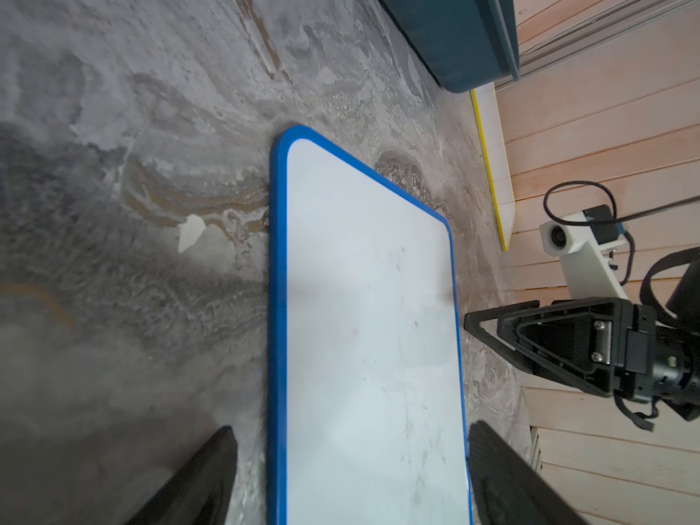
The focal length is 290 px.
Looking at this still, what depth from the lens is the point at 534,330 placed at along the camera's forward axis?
23.0 centimetres

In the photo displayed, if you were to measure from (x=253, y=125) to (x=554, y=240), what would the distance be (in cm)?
26.5

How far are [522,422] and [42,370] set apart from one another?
0.604 metres

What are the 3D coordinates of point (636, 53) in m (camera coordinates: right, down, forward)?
(0.523, -0.357, 0.537)

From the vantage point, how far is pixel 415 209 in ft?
0.756

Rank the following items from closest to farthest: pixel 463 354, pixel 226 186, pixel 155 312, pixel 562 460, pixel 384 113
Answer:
pixel 155 312
pixel 226 186
pixel 384 113
pixel 463 354
pixel 562 460

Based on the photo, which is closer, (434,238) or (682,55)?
(434,238)

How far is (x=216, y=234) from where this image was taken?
0.335 feet

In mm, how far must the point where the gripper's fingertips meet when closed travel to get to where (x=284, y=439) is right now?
33

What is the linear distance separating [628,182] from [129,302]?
2.501 feet

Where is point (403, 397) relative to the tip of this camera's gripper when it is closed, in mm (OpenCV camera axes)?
(32, 27, 89)

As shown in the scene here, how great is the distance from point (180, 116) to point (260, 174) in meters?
0.032

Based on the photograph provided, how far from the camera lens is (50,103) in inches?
2.86

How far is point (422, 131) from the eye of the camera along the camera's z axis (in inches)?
10.45

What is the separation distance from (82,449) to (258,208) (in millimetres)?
82

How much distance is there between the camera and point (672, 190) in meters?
0.516

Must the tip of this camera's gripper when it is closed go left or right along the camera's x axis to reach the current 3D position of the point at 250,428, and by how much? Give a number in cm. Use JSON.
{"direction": "left", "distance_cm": 3.6}

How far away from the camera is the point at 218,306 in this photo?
0.326 feet

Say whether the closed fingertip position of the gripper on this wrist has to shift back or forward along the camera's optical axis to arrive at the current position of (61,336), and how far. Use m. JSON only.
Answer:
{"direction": "back", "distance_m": 0.025}

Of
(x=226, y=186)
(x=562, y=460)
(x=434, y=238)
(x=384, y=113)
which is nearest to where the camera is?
(x=226, y=186)

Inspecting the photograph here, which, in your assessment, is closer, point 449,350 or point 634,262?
point 449,350

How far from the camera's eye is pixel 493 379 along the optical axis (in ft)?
1.217

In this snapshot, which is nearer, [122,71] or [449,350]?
[122,71]

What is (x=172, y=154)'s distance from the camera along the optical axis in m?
0.094

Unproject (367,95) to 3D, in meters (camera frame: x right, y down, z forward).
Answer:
(0.011, -0.102, 0.195)

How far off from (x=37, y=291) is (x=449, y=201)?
0.997 ft

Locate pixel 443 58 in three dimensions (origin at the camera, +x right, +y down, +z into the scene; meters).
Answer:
(0.084, -0.170, 0.264)
